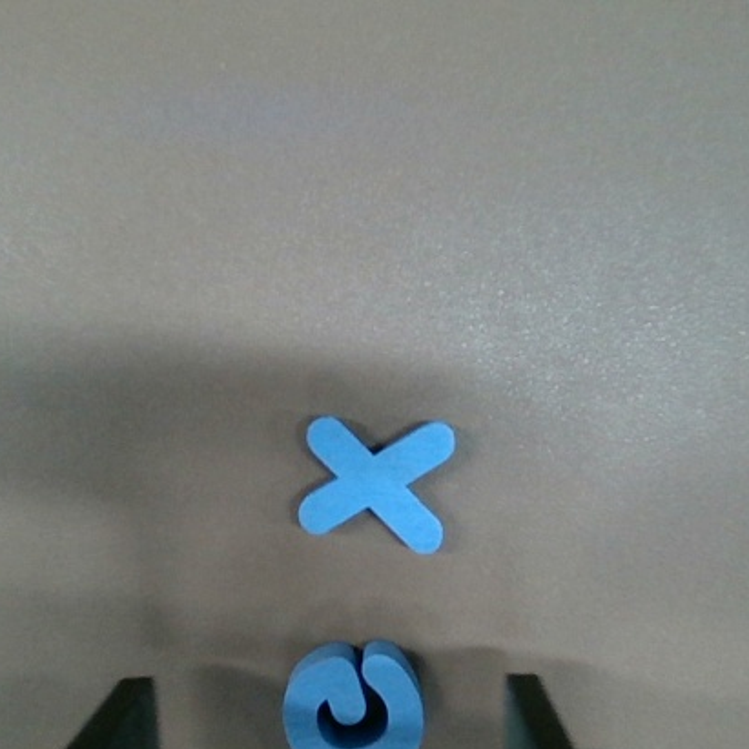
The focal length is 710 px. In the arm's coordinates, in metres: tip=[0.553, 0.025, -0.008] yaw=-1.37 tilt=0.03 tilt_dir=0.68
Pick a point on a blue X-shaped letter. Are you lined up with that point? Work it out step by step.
Blue X-shaped letter: pixel (370, 482)
Spot straight below the gripper: (330, 696)
Error right in the image ≈ 0.010 m
Error up in the image ≈ 0.052 m
Image right, in the arm's axes = (cos(yaw), sin(yaw)) = (cos(-1.37), sin(-1.37)) = (0.199, -0.980)
Image up, in the arm's axes = (-sin(yaw), cos(yaw)) = (0.980, 0.199)
Move = error right × image right + error up × image up = 0.010 × (0.199, -0.980) + 0.052 × (0.980, 0.199) = (0.053, 0.001) m
New position = tip + move = (0.553, 0.025) + (0.053, 0.001) = (0.606, 0.026) m
Length of the move = √(0.053² + 0.001²) = 0.053 m
Lined up (within 0.02 m)? 0.053 ≥ 0.02, so no
